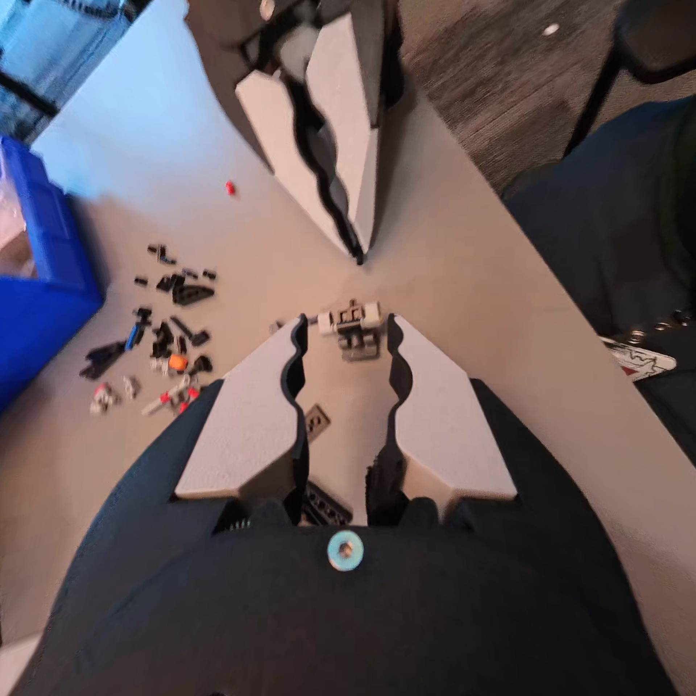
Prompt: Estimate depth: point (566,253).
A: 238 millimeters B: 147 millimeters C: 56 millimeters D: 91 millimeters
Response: A

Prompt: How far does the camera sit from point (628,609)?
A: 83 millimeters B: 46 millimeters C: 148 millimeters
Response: B

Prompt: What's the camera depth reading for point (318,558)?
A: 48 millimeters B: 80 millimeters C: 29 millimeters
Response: A

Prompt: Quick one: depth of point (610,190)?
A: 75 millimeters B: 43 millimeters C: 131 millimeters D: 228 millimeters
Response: D

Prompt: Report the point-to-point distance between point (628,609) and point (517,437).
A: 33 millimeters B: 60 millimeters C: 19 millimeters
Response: A

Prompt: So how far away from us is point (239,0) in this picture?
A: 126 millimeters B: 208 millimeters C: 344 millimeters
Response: A

